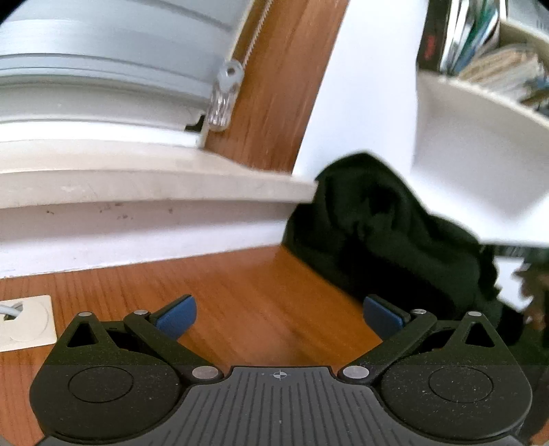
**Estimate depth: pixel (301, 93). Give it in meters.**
Depth: 0.276 m.

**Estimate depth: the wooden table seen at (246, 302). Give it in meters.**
Depth: 0.249 m.

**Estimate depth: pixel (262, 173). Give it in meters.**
Depth: 0.288 m.

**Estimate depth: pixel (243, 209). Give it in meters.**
Depth: 0.323 m.

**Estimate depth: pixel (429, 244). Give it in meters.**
Depth: 0.275 m.

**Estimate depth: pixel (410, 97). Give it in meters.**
Depth: 0.521 m.

